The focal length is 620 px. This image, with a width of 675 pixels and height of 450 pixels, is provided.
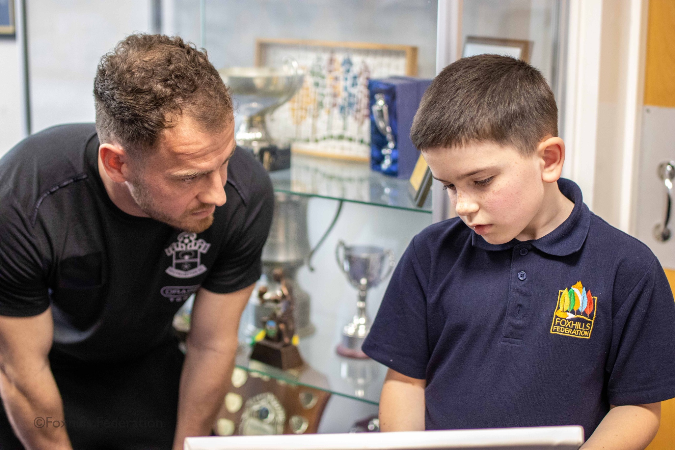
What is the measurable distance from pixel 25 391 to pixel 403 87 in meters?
1.00

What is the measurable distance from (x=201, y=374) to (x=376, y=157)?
65cm

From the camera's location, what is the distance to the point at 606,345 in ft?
2.88

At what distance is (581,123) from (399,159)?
429 mm

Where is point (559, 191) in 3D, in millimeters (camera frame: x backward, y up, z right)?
(-939, 51, 336)

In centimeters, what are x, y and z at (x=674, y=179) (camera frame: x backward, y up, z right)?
(-126, 9, 68)

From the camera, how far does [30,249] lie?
1101 mm

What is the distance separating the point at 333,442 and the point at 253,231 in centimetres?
76

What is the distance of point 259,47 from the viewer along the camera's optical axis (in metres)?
1.80

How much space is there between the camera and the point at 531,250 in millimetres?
917

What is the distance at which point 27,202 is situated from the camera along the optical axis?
3.59ft

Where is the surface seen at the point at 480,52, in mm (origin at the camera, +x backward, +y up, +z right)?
(-1200, 333, 276)

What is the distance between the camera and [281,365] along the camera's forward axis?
60.5 inches

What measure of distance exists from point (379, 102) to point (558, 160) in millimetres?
663

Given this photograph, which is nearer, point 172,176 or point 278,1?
point 172,176

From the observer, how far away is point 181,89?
37.7 inches

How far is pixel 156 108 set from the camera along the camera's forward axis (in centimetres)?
95

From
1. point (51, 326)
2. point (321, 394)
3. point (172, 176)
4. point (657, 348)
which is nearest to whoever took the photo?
point (657, 348)

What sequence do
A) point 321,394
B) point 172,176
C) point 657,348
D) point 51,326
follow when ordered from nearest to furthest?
point 657,348 → point 172,176 → point 51,326 → point 321,394

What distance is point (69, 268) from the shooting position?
1.16 meters

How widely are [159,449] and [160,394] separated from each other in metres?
0.12

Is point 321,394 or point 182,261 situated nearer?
point 182,261
